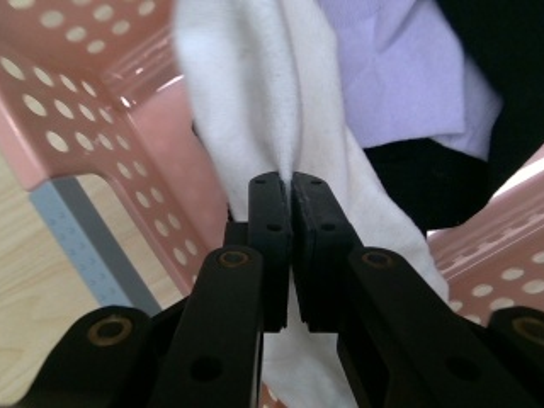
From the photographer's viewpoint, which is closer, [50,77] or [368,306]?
[368,306]

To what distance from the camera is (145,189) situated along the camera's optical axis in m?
0.17

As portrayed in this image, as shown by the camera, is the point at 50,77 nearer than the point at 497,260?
Yes

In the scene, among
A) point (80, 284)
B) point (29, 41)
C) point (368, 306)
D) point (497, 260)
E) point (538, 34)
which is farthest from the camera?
point (80, 284)

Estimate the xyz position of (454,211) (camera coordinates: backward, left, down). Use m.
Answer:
(-0.184, -0.090, 0.004)

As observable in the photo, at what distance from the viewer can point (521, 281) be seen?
16.5 cm

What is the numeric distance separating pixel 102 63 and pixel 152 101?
0.096 feet

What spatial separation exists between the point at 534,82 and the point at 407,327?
15.8cm

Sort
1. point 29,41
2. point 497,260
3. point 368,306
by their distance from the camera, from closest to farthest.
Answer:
point 368,306 < point 29,41 < point 497,260

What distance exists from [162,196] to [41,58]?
7.7 cm

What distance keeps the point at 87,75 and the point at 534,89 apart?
8.12 inches

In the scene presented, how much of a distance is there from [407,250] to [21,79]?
163 mm

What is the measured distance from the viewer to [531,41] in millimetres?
165

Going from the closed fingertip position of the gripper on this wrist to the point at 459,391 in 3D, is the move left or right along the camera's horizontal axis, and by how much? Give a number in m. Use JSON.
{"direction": "right", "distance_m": 0.017}

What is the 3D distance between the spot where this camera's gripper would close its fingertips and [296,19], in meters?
0.08

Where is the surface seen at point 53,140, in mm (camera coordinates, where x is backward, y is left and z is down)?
(-129, 78, -23)

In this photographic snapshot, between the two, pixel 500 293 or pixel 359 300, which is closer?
pixel 359 300

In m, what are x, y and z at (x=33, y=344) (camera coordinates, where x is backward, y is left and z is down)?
(-0.218, 0.145, 0.085)

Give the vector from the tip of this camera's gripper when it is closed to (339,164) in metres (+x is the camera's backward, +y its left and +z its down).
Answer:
(-0.037, -0.020, -0.018)

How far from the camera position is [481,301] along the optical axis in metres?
0.17

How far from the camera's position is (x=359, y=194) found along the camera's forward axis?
157mm

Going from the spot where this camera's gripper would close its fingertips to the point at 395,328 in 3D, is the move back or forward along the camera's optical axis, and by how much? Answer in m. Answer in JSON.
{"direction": "back", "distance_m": 0.054}

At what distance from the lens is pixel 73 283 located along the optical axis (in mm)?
211

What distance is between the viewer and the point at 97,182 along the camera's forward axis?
0.666 feet

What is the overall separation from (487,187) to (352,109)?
72 millimetres

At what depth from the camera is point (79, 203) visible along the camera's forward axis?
0.12 meters

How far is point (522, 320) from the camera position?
0.206ft
